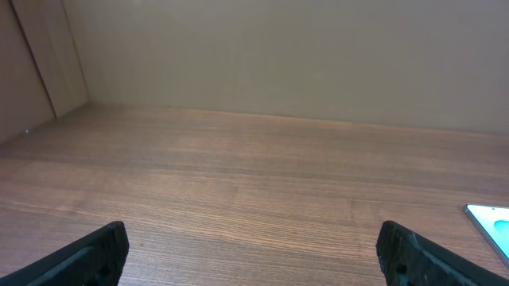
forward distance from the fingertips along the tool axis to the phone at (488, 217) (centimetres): 19.2
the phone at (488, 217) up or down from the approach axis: down
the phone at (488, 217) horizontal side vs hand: right
